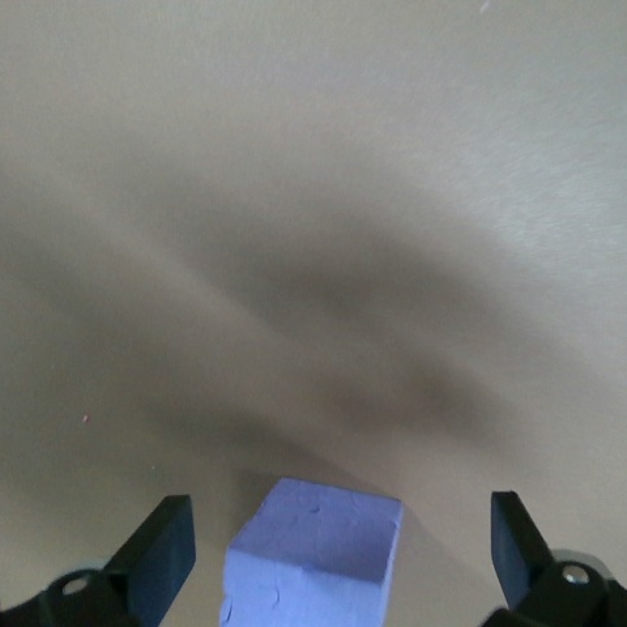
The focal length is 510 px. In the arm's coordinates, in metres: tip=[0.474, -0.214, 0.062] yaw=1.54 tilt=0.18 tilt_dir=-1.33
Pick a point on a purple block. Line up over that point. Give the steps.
Purple block: pixel (311, 555)
Where the gripper would land: (376, 423)
Gap right in the picture ≈ -0.016 m
Gap up in the picture ≈ -0.033 m
Picture right, in the arm's axes = (cos(yaw), sin(yaw)) = (cos(1.54), sin(1.54)) = (0.031, 1.000)
Picture up, in the arm's axes = (-sin(yaw), cos(yaw)) = (-1.000, 0.031)
Move = gap right * picture right + gap up * picture up = -0.016 * (0.031, 1.000) + (-0.033) * (-1.000, 0.031) = (0.033, -0.017) m
New position = tip + move = (0.474, -0.214) + (0.033, -0.017) = (0.507, -0.231) m
Distance to move = sqrt(0.033^2 + (-0.017)^2) = 0.037 m
Lined up already (within 0.02 m)? 0.037 >= 0.02, so no
